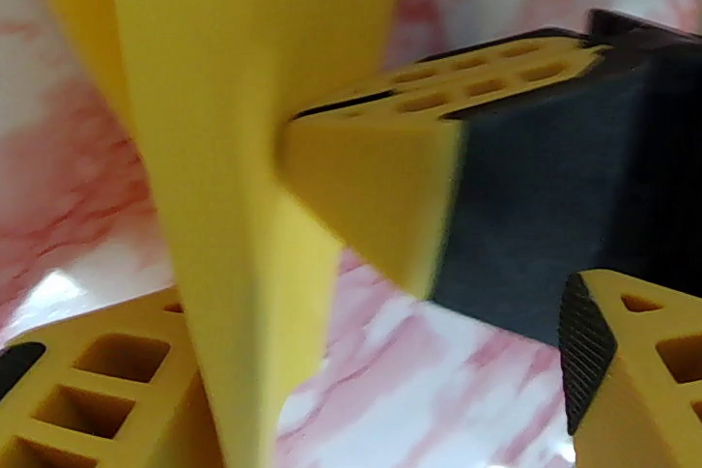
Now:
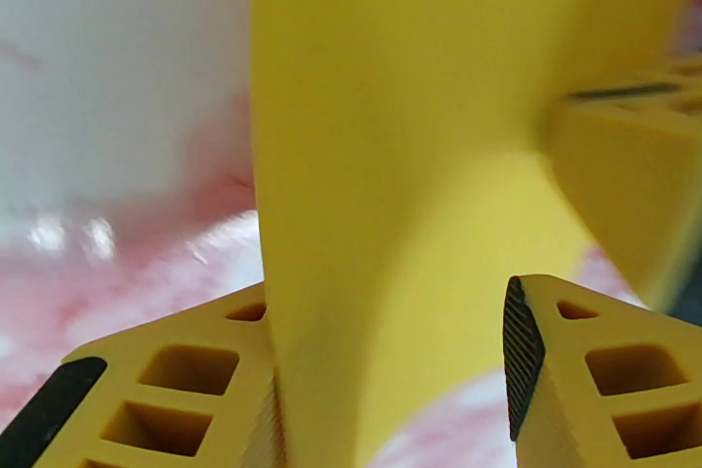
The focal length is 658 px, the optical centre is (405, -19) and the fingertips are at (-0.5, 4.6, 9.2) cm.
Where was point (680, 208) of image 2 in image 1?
[423, 204]
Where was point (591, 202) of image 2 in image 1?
[336, 213]
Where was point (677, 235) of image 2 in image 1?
[426, 229]
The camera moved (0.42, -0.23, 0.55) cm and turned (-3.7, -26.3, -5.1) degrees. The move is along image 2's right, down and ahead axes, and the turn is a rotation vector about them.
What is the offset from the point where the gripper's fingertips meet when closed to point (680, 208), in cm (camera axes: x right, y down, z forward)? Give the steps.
Same point in image 1: (423, 204)
Lens distortion: too large to triangulate
Depth by eye ≈ 9.0 cm
Right of the camera ≈ 4.2 cm
Down from the camera ≈ 3.5 cm
Offset = (right, down, depth) - fingertips = (4.2, 3.5, 9.0) - (-0.5, 4.6, 9.2) = (4.7, -1.1, -0.2) cm
Between the fingers? maybe
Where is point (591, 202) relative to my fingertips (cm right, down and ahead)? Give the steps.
Same point in image 1: (336, 213)
Lens distortion: too large to triangulate
Depth by eye ≈ 10.9 cm
Right of the camera ≈ 3.3 cm
Down from the camera ≈ 4.0 cm
Offset = (right, down, depth) - fingertips = (3.3, 4.0, 10.9) - (-0.5, 4.6, 9.2) = (3.8, -0.6, 1.7) cm
Between the fingers? no
